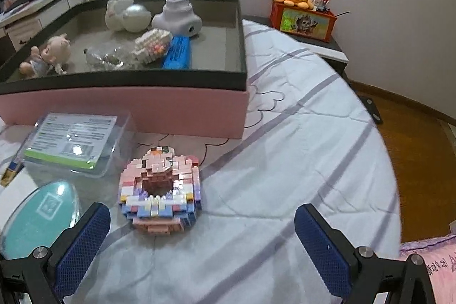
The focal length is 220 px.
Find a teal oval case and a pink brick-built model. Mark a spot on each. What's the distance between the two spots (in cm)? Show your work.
Teal oval case: pixel (50, 210), depth: about 10.6 cm
Pink brick-built model: pixel (160, 186), depth: about 12.8 cm
Difference in the image plane: about 6.8 cm
Depth difference = 12.8 - 10.6 = 2.2 cm
Total distance = sqrt(difference in the image plane^2 + depth difference^2) = sqrt(6.8^2 + 2.2^2) = 7.1 cm
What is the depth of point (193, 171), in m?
0.131
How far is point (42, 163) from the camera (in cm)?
12.5
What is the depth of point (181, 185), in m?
0.122
